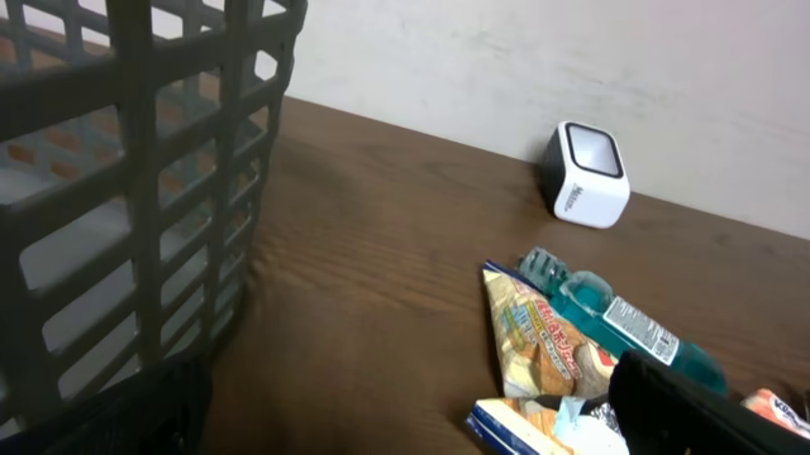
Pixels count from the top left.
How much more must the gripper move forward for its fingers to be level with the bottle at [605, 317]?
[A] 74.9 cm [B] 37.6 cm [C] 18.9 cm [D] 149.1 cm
[C] 18.9 cm
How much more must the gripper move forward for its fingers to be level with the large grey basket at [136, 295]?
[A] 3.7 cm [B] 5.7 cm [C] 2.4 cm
[A] 3.7 cm
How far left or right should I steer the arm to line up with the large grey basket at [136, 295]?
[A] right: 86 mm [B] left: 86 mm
[B] left: 86 mm
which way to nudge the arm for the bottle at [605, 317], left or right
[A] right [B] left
[A] right
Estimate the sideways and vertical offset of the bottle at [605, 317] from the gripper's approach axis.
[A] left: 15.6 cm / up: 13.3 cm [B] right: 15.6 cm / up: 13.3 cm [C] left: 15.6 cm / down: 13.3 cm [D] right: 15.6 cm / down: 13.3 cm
[D] right: 15.6 cm / down: 13.3 cm
